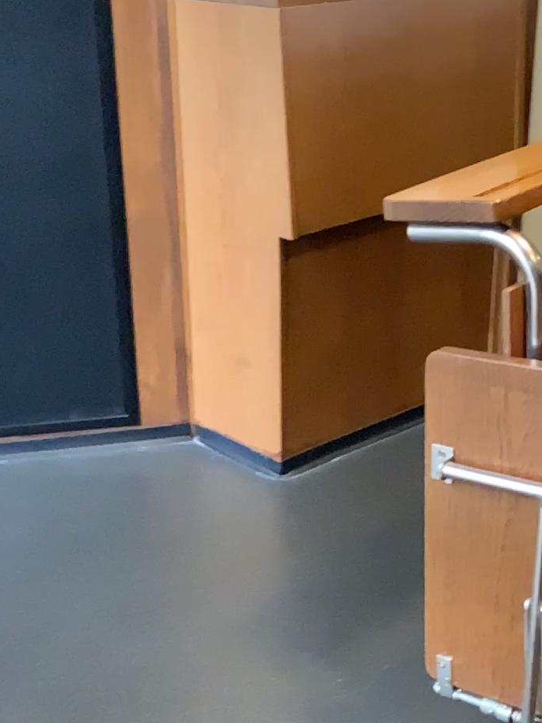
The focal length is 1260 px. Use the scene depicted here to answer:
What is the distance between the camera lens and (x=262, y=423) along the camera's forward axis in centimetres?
244

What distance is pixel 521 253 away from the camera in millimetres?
1388

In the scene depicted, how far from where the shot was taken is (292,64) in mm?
2187

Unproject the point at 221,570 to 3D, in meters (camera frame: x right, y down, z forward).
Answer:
(-0.08, 0.35, 2.11)

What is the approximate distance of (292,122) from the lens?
87.3 inches

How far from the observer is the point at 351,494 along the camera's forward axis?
2356 millimetres

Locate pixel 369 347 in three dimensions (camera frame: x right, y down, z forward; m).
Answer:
(0.20, -0.03, 2.54)

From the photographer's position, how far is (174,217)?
243cm

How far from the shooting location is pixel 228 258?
94.5 inches

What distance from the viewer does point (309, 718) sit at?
1.72 meters

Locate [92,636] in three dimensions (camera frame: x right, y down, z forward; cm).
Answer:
(-28, 42, 193)

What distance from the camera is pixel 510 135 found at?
8.73ft
